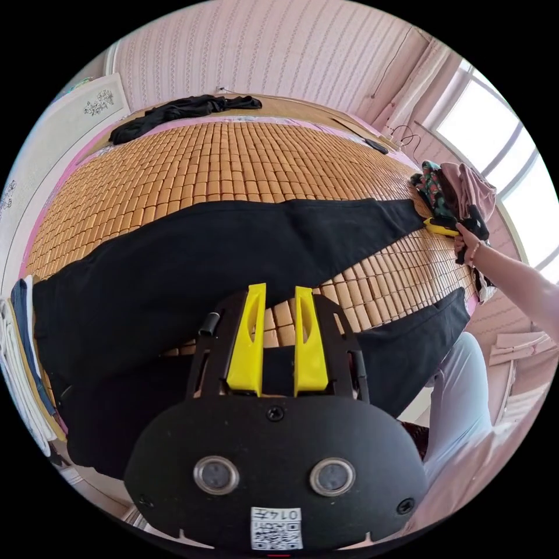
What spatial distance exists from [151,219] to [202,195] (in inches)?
4.08

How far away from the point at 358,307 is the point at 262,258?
17.3cm

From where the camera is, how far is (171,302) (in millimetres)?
166

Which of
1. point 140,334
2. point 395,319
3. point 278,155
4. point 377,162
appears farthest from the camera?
point 377,162

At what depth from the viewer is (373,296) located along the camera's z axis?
268mm

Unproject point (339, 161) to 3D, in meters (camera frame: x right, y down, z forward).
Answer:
(0.192, -0.412, 0.439)

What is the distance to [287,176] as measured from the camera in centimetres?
33.6

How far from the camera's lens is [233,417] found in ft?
0.144

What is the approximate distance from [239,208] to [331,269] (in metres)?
0.179

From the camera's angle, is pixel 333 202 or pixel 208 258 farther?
pixel 333 202

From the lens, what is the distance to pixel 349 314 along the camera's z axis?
0.789ft

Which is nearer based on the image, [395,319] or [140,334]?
[140,334]

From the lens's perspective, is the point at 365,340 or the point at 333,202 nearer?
the point at 365,340

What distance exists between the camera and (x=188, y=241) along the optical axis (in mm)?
198

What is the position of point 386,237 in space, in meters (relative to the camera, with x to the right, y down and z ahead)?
(0.249, -0.112, 0.336)

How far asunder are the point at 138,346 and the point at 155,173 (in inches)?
15.21

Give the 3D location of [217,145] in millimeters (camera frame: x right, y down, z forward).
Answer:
(-182, -396, 345)

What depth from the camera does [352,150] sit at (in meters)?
0.534

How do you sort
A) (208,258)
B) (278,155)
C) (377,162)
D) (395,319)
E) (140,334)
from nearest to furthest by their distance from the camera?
(140,334) < (208,258) < (395,319) < (278,155) < (377,162)

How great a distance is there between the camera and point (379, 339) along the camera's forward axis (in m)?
0.211

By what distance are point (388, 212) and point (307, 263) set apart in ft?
1.083

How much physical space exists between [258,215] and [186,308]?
17.7 cm

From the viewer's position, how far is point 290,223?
0.876 feet
